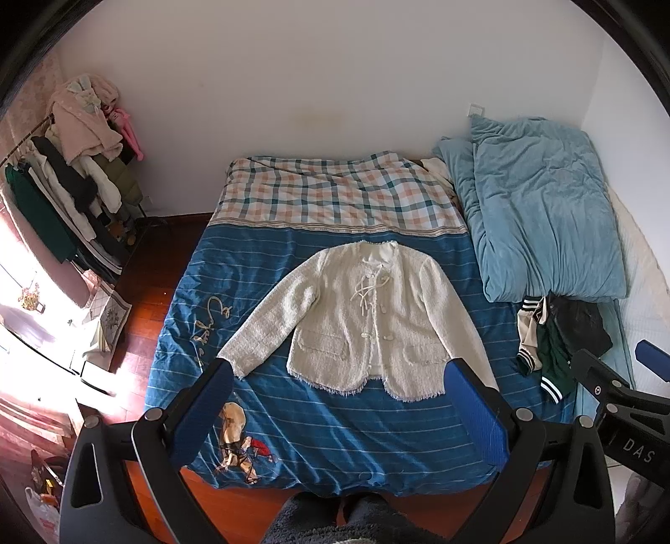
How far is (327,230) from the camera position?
0.98 m

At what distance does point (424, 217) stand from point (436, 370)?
60.8cm

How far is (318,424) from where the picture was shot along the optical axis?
59.4cm

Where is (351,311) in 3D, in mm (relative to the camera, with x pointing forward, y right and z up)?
(789, 40, -81)

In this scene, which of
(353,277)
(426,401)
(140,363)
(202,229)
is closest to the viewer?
(426,401)

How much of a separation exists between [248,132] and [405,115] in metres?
0.80

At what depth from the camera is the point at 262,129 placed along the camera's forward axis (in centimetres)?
111.3

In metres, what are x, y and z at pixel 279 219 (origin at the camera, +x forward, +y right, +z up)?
(1.009, -0.243, 0.271)

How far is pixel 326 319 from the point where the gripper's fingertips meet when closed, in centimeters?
64.5

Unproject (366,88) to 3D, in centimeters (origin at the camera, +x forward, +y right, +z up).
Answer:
(91.3, 12.4, 89.8)

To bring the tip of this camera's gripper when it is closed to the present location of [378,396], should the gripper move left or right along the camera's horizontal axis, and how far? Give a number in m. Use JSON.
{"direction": "right", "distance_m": 0.108}

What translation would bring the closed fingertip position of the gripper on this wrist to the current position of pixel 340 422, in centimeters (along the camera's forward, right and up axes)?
(46.6, 0.4, -31.9)

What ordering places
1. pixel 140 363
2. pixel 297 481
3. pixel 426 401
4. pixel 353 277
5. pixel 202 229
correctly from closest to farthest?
1. pixel 297 481
2. pixel 426 401
3. pixel 353 277
4. pixel 140 363
5. pixel 202 229

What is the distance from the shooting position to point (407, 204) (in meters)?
1.03

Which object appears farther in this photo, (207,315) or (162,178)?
(162,178)

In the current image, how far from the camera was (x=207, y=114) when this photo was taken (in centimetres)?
100.8

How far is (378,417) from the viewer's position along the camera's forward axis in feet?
2.01

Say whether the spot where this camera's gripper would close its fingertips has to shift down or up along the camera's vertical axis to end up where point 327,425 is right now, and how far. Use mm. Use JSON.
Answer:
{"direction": "down", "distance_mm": 326}

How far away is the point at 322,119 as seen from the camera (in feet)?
3.49

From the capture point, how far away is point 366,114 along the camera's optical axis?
1.03 m

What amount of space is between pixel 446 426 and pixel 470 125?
131.5cm

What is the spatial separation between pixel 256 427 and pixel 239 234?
2.329 ft

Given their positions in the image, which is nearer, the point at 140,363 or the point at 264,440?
the point at 264,440

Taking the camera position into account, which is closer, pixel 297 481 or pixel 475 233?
pixel 297 481

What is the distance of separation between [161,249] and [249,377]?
56.51 inches

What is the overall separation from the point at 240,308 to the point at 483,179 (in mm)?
1095

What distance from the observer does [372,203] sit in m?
1.05
